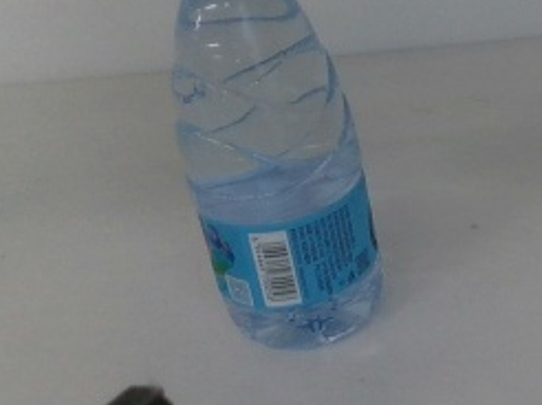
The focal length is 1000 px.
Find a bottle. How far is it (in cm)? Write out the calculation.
Position in the image: (267, 139)
Endpoints: (179, 146), (347, 104)
Span in pixels = sqrt((347 - 179)**2 + (146 - 104)**2) = 173 px
Actual span ~ 6.2 cm
Depth = focal length * actual span / span in pixels = 1000 * 6.2 / 173 = 35.8 cm
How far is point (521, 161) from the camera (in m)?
0.504
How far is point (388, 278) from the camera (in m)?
0.428
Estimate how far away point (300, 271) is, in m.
0.366
